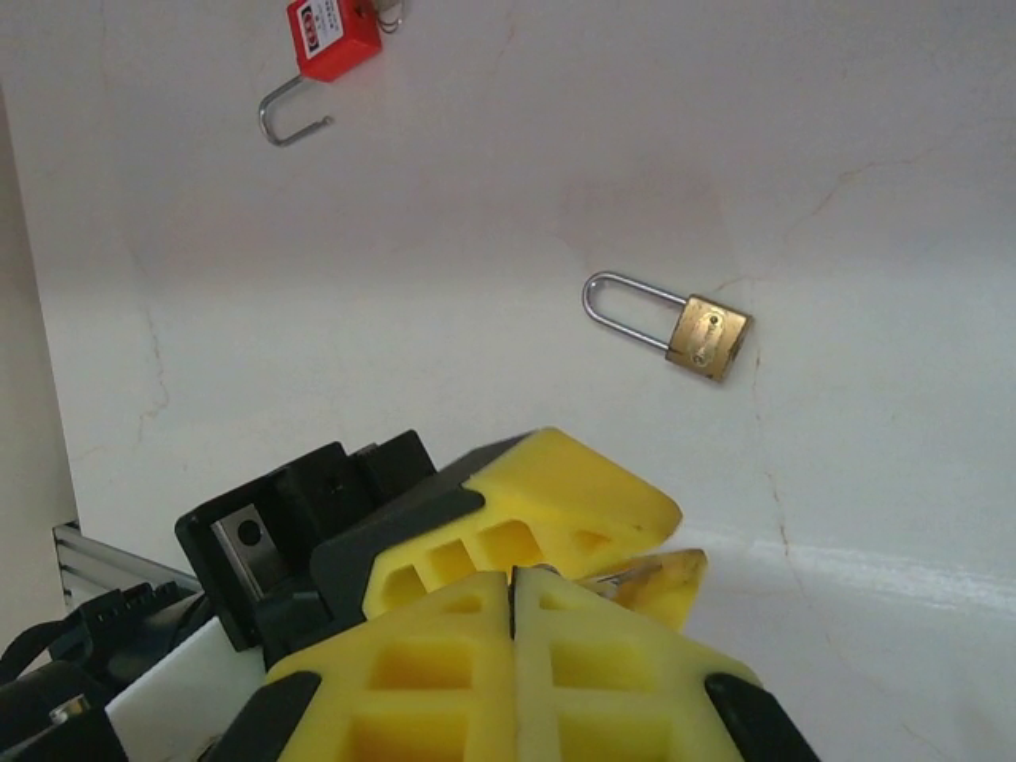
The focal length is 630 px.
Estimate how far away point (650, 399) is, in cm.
28.4
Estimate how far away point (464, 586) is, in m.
0.084
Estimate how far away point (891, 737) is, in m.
0.252
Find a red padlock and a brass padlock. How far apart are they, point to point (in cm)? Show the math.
Red padlock: pixel (337, 35), depth ~ 32.0 cm
Brass padlock: pixel (707, 337), depth ~ 25.4 cm
Difference in the image plane ~ 23.4 cm
Depth difference = 32.0 - 25.4 = 6.6 cm
Distance = sqrt(difference in the image plane**2 + depth difference**2) = sqrt(23.4**2 + 6.6**2) = 24.3 cm
